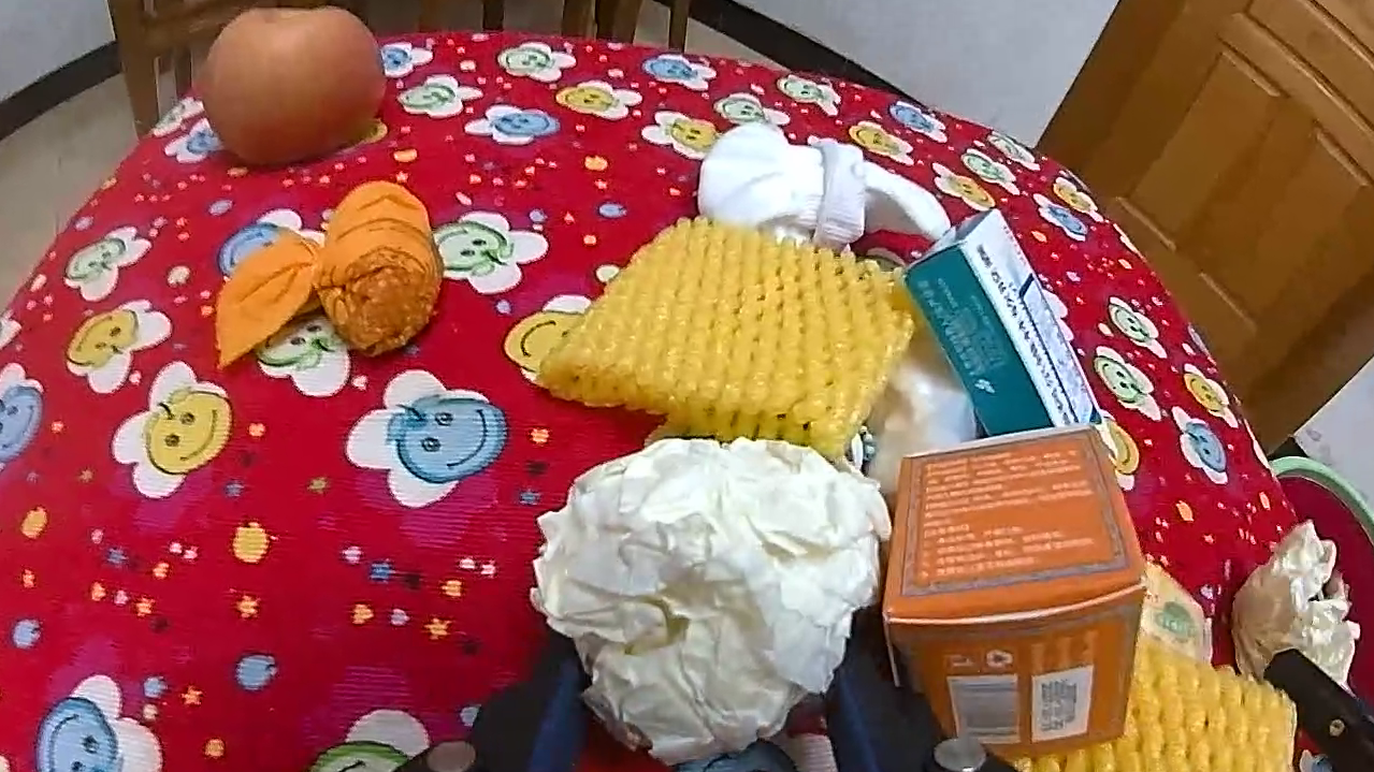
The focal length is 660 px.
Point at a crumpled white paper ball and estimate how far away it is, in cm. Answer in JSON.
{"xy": [712, 581], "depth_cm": 9.8}
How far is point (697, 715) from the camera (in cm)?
9.9
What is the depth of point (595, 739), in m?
0.119
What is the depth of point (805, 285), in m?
0.166
